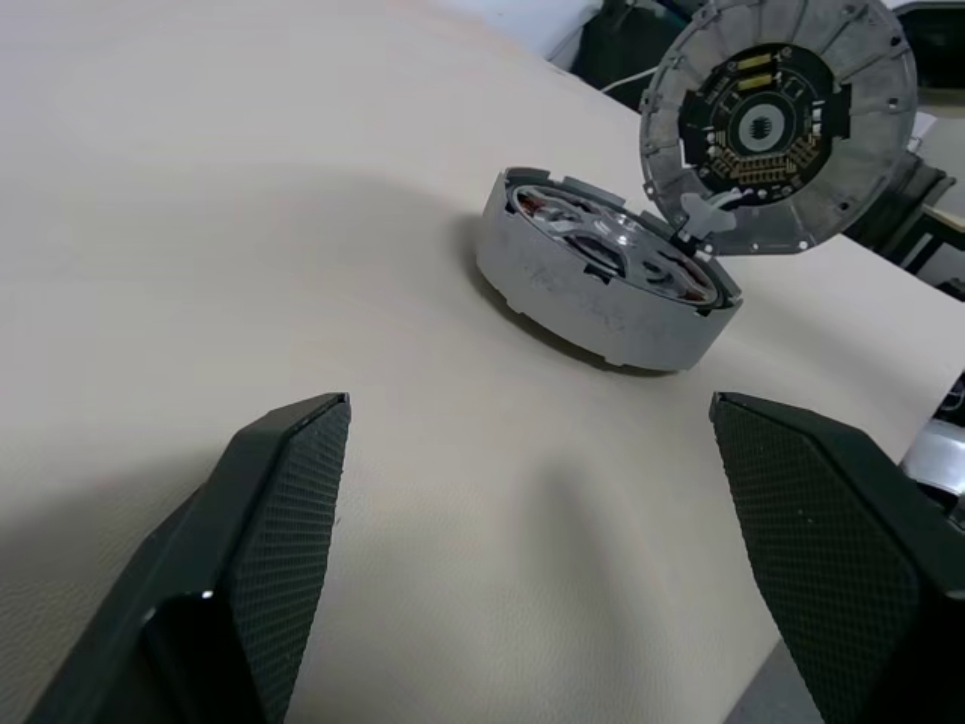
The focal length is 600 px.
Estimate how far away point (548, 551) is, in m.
0.132
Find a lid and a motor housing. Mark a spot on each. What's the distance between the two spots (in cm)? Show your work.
Lid: at (777, 127), depth: about 19.0 cm
Motor housing: at (588, 309), depth: about 18.9 cm
Offset across the image: about 8.7 cm
Depth offset = 19.0 - 18.9 = 0.1 cm
Distance = sqrt(offset across the image^2 + depth offset^2) = sqrt(8.7^2 + 0.1^2) = 8.7 cm
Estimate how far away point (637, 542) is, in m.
0.144
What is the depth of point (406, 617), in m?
0.106
